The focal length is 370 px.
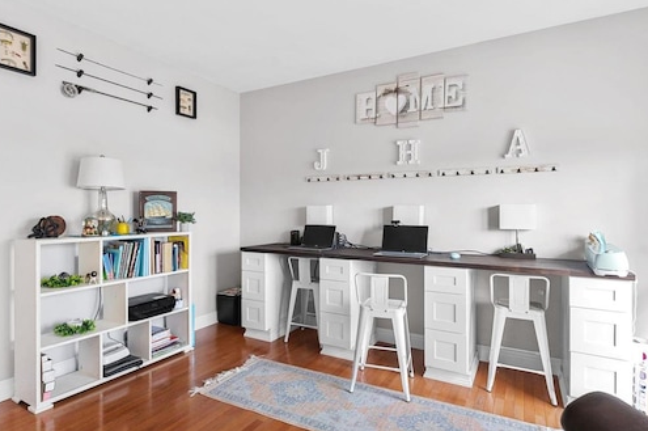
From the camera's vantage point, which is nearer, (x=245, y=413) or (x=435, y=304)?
(x=245, y=413)

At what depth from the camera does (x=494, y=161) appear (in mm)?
3163

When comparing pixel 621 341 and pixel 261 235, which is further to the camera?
pixel 261 235

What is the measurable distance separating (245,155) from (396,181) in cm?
193

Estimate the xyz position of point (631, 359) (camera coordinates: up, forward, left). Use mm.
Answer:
(-877, 2265, -1868)

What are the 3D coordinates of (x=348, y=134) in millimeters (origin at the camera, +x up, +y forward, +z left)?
(840, 3823, -254)

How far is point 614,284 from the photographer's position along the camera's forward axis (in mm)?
2278

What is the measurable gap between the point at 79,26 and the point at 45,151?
1048 mm

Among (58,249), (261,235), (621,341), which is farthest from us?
(261,235)

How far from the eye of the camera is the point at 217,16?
2.77 m

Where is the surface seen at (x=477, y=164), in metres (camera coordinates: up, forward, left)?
(0.44, 3.23, -1.33)

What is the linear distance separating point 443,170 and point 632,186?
134cm

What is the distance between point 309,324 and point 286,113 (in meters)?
2.39

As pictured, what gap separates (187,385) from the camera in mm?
2673

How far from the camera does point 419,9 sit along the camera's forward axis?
8.82ft

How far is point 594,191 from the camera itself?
2.82 m

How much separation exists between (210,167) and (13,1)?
2.04 meters

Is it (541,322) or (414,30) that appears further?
(414,30)

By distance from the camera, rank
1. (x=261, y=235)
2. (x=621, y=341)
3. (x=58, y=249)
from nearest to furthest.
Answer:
(x=621, y=341), (x=58, y=249), (x=261, y=235)

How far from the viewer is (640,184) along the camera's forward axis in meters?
2.70

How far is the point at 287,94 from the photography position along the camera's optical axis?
13.7 ft

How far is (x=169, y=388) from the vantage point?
2.64m

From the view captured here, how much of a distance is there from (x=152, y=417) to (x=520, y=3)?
145 inches
